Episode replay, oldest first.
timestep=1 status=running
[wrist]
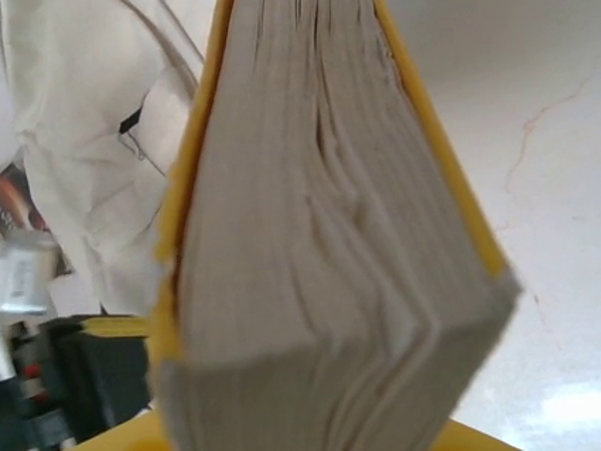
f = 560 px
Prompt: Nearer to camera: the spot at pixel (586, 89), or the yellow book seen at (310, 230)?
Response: yellow book seen at (310, 230)

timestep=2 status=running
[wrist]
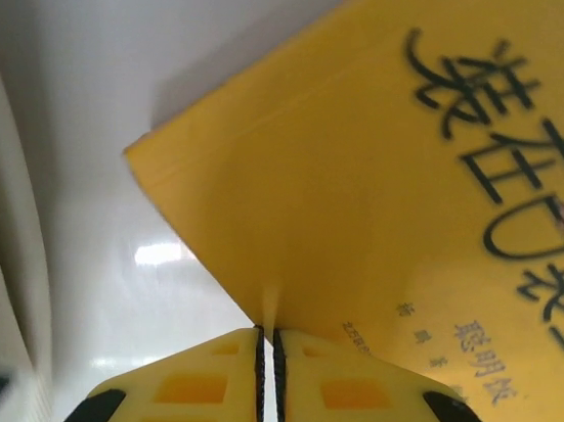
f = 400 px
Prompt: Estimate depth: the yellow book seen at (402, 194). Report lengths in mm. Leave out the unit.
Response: 81

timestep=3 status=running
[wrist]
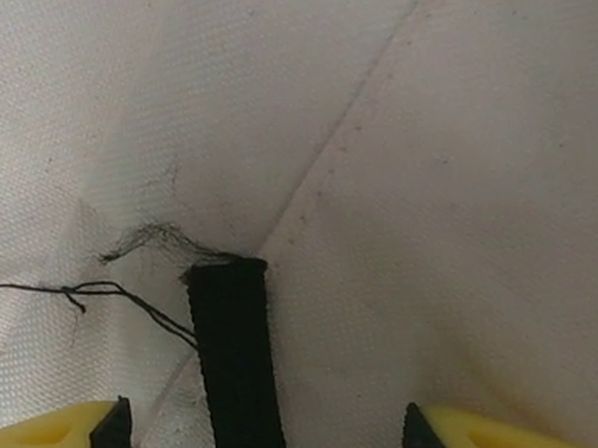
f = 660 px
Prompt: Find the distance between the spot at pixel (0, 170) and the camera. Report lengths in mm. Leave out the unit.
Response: 102

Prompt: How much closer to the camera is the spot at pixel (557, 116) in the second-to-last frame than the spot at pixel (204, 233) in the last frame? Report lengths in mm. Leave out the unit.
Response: 28

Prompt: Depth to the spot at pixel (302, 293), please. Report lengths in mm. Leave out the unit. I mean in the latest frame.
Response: 101

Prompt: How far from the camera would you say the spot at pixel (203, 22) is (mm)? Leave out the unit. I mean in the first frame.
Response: 316

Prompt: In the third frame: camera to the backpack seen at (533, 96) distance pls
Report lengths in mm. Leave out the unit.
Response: 93

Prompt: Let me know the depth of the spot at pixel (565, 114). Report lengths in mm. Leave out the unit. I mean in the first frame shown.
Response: 214

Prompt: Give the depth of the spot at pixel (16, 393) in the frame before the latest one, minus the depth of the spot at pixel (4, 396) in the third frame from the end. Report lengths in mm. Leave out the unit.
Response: -188

